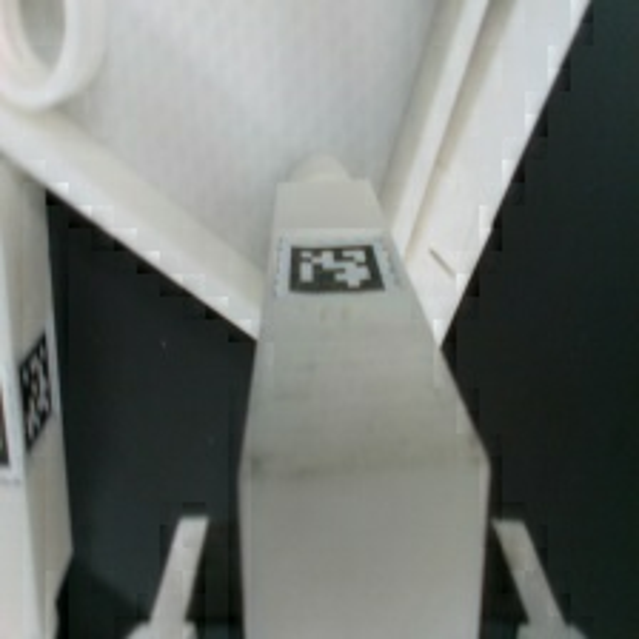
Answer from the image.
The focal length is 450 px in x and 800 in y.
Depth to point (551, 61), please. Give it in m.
approx. 0.151 m
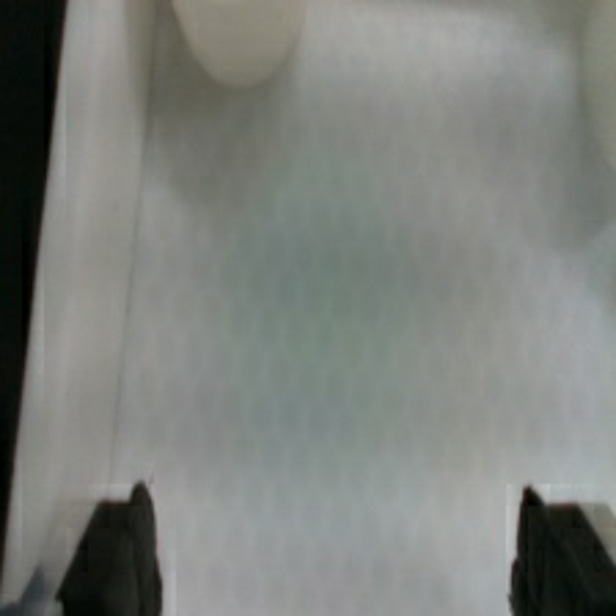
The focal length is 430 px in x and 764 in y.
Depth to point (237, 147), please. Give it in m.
approx. 0.163 m
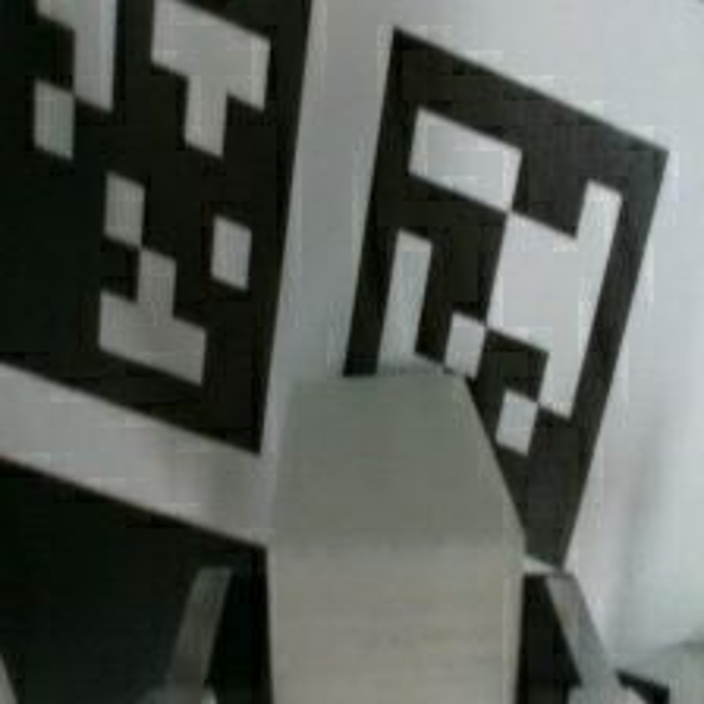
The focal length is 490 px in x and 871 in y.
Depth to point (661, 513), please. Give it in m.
approx. 0.098 m
